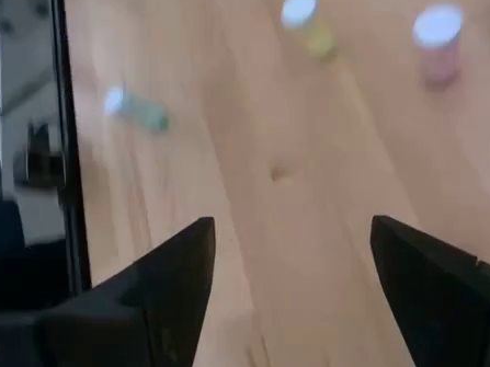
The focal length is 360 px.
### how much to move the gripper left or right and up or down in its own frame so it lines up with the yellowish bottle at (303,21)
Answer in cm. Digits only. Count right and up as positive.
2, 7

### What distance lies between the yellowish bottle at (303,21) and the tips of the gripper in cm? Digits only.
19

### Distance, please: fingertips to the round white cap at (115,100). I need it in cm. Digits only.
27

